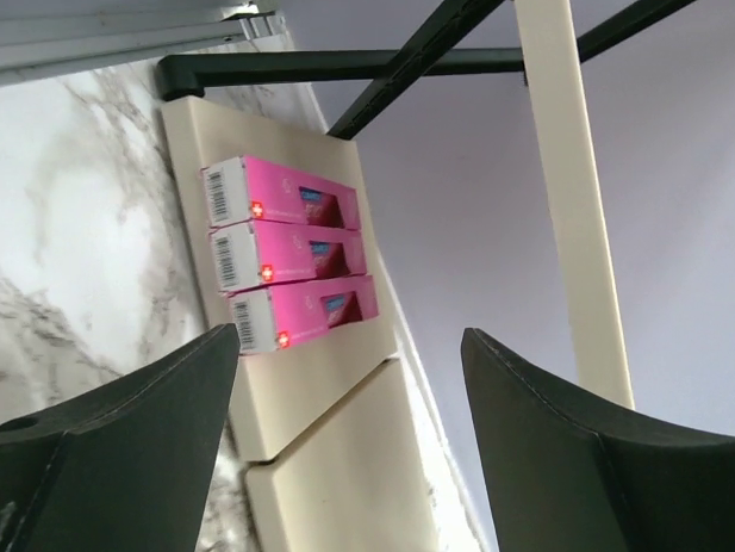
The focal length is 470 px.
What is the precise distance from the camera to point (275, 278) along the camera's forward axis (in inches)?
10.70

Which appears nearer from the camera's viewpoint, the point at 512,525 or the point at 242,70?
the point at 512,525

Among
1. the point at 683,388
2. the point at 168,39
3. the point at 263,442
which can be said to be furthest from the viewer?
the point at 683,388

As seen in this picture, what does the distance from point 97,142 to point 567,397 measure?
26.4 centimetres

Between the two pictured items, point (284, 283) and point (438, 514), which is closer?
point (284, 283)

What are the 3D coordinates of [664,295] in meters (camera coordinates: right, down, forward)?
(0.322, 0.021, 0.500)

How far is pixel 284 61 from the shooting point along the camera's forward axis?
30.4 centimetres

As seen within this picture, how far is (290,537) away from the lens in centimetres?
29.7

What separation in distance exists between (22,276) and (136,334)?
0.208ft

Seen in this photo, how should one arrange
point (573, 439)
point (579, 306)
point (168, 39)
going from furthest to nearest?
point (168, 39), point (579, 306), point (573, 439)

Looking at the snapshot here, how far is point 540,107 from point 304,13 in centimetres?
35.5

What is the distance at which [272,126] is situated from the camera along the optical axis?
355 millimetres

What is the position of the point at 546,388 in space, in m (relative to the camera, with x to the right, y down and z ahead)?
(0.036, 0.022, 0.092)

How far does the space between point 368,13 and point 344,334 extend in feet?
1.028

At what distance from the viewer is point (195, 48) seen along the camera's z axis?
1.108 feet

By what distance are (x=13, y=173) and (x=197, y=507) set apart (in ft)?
0.604

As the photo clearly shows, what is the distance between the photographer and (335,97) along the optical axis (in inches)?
18.76

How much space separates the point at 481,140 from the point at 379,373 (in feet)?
0.864

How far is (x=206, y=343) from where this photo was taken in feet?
0.422

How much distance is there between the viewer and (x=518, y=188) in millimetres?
500

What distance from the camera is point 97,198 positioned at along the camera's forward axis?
0.246 metres

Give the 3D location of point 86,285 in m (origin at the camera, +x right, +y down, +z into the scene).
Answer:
(-0.142, 0.005, 0.234)

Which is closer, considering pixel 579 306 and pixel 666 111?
pixel 579 306
